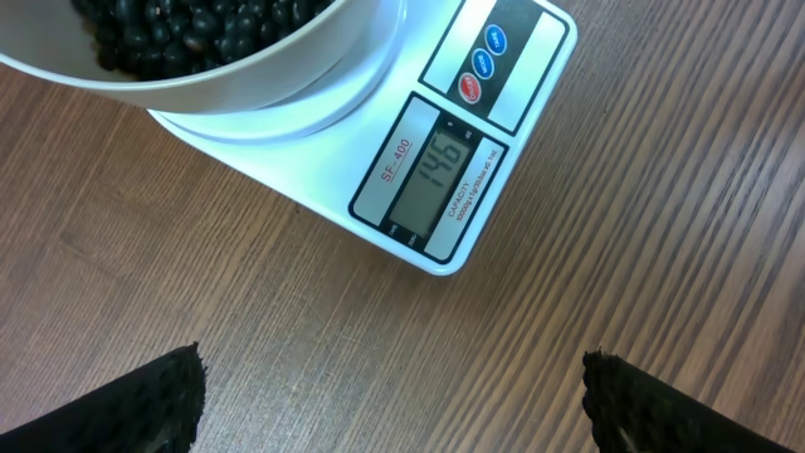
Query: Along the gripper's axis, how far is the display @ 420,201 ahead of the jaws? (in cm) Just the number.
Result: 11.3
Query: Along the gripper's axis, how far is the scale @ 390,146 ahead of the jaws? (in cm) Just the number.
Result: 12.4
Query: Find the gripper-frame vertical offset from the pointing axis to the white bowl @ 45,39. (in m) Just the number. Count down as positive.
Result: -0.069
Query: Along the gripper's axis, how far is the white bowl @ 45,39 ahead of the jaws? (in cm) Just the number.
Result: 9.4
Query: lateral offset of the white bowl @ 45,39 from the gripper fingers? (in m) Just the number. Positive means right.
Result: -0.132
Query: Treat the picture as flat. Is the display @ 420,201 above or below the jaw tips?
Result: above
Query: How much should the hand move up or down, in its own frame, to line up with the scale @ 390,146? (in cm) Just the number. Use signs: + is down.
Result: -2.0
